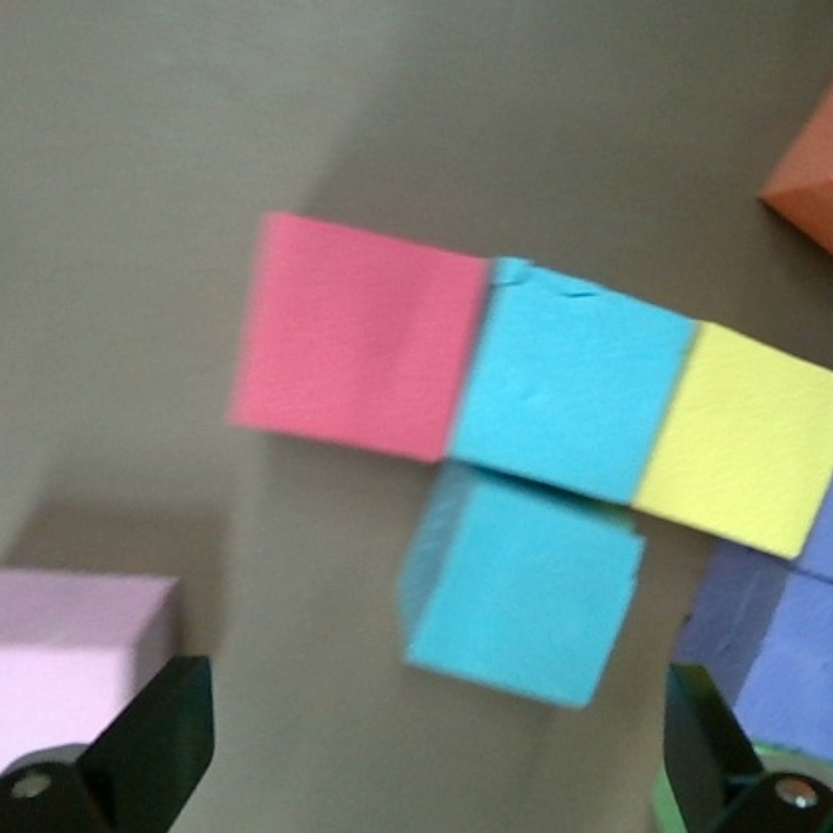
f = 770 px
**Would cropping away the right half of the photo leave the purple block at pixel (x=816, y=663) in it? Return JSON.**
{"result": "no"}

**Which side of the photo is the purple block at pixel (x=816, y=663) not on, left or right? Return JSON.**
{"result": "left"}

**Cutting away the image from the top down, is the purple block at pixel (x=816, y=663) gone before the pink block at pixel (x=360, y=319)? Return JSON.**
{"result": "no"}

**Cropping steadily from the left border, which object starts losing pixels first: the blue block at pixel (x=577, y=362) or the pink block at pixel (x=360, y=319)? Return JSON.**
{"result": "the pink block"}

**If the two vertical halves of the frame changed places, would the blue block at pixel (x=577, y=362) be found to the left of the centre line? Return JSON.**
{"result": "yes"}

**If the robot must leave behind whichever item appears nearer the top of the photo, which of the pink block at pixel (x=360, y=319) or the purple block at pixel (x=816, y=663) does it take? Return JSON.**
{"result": "the purple block"}

